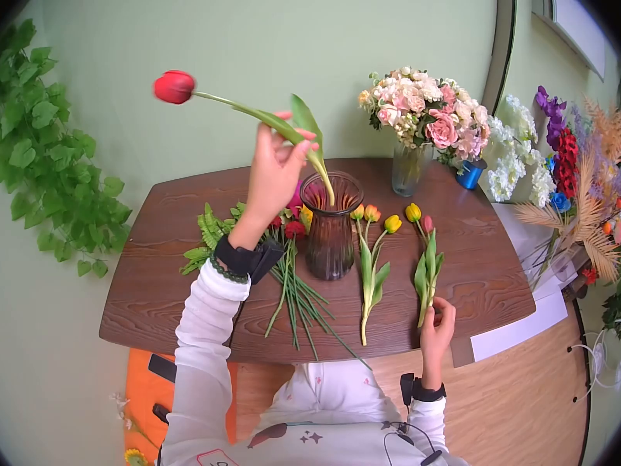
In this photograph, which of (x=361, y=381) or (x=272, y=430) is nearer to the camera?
(x=272, y=430)

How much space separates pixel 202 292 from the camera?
0.909ft

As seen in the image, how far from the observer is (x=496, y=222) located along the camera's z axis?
56.8cm

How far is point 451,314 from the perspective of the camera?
371 mm

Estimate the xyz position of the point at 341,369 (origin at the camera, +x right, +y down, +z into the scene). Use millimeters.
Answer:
(74, 316, 489)

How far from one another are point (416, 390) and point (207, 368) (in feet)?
1.251

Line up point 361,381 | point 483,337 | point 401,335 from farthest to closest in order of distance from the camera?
point 483,337
point 361,381
point 401,335

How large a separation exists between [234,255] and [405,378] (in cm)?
40.2

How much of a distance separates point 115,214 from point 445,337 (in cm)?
98.4

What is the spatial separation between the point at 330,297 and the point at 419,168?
1.288 ft

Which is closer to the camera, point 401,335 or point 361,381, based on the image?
point 401,335

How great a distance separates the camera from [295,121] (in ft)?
1.050

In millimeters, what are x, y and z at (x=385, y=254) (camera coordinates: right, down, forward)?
(173, 48, 525)

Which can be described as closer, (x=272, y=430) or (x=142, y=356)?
(x=272, y=430)

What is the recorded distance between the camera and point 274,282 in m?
0.479

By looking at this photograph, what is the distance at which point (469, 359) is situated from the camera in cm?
80.6

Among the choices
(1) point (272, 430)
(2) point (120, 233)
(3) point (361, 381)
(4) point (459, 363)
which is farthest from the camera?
(4) point (459, 363)

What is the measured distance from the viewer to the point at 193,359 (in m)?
0.252

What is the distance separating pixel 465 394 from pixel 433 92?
4.346ft

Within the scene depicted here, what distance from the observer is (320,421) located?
0.386 meters

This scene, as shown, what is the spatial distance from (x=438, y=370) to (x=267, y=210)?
399 mm

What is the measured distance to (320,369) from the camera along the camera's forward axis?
1.615ft

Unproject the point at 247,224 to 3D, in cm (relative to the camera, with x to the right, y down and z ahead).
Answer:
(-7.4, -1.1, 27.2)
